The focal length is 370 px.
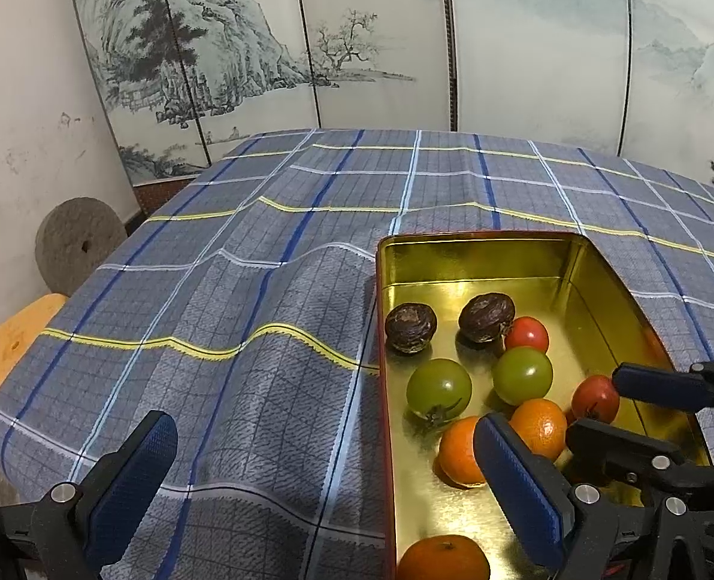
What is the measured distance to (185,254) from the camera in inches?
14.53

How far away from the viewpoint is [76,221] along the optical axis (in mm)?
1194

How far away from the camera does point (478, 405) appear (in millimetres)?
210

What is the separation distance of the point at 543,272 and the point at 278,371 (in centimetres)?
23.1

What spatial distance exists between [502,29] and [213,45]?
0.95 metres

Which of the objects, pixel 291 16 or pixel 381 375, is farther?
pixel 291 16

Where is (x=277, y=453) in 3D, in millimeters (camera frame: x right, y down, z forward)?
(-39, 82, 168)

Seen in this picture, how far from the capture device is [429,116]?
3.072 feet

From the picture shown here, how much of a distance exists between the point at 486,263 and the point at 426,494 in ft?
0.60

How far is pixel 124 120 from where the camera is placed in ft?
4.16

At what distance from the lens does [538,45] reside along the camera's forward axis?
692 millimetres

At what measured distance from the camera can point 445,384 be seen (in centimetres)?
18.7

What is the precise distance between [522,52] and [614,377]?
909 mm

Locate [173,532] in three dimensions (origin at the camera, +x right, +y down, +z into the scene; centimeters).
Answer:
(-9.7, 13.2, 14.9)

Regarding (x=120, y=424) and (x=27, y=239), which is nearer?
(x=120, y=424)

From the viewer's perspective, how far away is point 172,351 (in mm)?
251

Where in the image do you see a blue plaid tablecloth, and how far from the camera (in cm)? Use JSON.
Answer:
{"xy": [226, 322], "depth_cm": 28.2}

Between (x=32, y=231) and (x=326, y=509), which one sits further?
(x=32, y=231)
